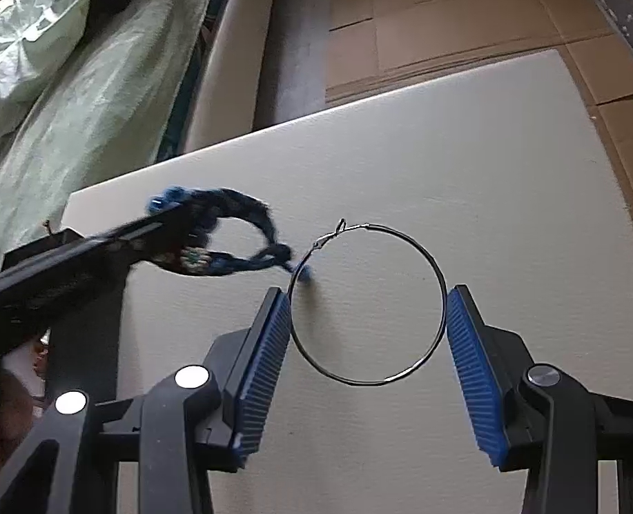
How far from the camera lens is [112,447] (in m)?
0.074

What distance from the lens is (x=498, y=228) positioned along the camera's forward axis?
19.3 centimetres

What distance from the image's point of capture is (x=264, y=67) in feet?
3.578

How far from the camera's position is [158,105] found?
558mm

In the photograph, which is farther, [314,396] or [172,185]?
[172,185]

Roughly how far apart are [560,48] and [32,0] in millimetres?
1401

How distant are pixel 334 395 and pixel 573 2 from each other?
3.368 ft

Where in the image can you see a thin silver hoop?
(369, 303)

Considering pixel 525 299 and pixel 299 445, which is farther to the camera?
pixel 299 445

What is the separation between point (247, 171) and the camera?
0.285 metres

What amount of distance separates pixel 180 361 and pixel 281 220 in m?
0.109

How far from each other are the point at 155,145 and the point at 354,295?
44.6 cm

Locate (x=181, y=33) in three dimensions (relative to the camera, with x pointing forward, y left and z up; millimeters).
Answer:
(625, 242, 367)

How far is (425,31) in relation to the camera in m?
0.888

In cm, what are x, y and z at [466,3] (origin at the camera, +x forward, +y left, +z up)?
(86.8, -36.6, 62.2)

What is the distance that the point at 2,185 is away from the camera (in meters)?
0.517

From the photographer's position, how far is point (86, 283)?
126mm

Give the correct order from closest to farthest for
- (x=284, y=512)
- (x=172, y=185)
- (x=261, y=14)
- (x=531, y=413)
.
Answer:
(x=531, y=413) → (x=284, y=512) → (x=172, y=185) → (x=261, y=14)
